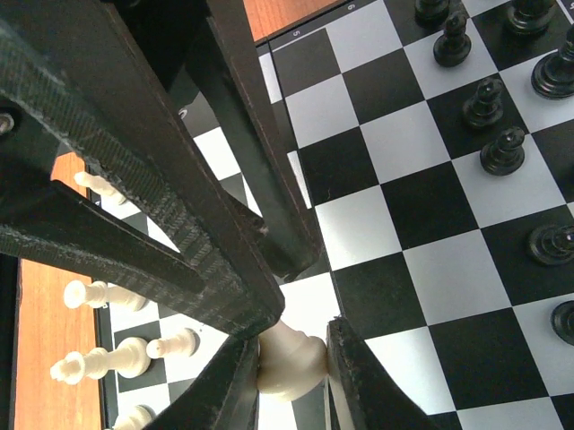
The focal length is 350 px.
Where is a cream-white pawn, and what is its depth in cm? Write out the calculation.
Location: (291, 356)
Opposite edges: (259, 359), (326, 362)
Apparent size = √((326 − 259)² + (362 − 359)²) = 67 px
Real size ≈ 1.6 cm
Distance from the camera = focal length × real size ÷ apparent size = 350 × 1.6 ÷ 67 = 8.4 cm
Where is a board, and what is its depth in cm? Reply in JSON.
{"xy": [425, 268], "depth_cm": 14.5}
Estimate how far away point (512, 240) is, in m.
0.136
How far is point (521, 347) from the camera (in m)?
0.128
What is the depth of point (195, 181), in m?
0.062
